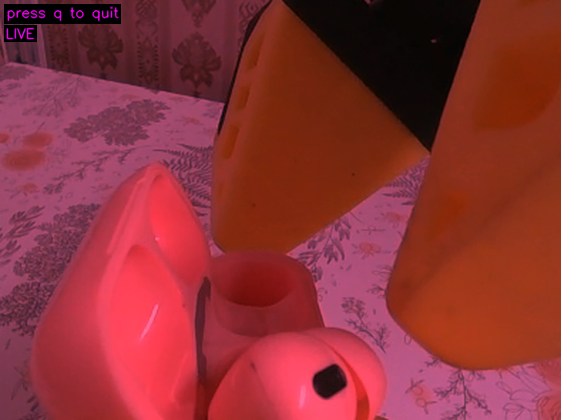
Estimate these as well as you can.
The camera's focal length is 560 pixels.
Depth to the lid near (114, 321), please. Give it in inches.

2.2 inches

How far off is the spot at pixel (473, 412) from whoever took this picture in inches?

13.3 inches

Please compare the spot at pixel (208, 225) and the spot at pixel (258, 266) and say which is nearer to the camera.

The spot at pixel (258, 266)

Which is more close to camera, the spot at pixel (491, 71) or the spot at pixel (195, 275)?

The spot at pixel (491, 71)

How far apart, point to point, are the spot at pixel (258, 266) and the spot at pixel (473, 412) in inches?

11.2 inches

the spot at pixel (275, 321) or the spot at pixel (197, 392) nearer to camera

The spot at pixel (197, 392)

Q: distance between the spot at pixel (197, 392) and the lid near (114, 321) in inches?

0.7 inches

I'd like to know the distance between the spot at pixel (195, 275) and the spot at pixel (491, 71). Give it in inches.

2.2 inches

